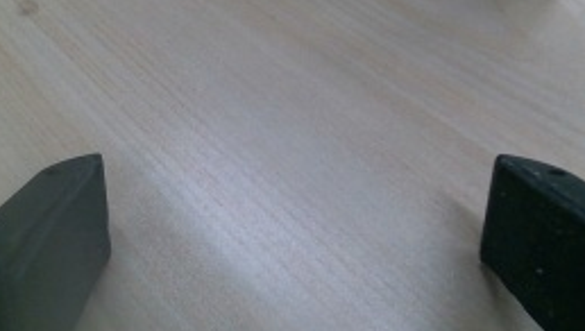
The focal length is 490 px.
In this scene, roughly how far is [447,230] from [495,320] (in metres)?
0.020

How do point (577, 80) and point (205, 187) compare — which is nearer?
point (205, 187)

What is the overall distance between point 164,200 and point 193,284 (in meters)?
0.020

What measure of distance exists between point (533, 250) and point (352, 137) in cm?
4.9

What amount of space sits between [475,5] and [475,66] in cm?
2.2

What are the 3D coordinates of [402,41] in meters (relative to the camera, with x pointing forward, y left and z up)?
(0.133, -0.029, 0.033)

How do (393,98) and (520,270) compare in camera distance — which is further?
(393,98)

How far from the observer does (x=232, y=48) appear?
0.129 metres

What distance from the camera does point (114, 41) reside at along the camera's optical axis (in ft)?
0.420

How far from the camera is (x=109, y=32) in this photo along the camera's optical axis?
0.424 ft

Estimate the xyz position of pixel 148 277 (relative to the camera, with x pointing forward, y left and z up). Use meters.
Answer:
(0.100, 0.030, -0.023)

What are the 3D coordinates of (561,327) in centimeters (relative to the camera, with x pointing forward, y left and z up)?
(7.7, -3.9, -2.4)

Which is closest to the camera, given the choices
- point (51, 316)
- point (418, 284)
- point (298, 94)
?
point (51, 316)

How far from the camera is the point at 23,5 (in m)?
0.132

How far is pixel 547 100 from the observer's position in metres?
0.127

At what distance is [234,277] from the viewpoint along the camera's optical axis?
0.333 feet

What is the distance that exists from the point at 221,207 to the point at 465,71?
72 mm

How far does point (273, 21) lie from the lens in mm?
134

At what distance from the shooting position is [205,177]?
0.365 ft

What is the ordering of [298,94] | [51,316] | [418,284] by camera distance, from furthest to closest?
[298,94] > [418,284] > [51,316]

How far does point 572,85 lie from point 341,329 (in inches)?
3.40

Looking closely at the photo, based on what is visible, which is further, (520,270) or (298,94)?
(298,94)

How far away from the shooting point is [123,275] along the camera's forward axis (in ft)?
0.329
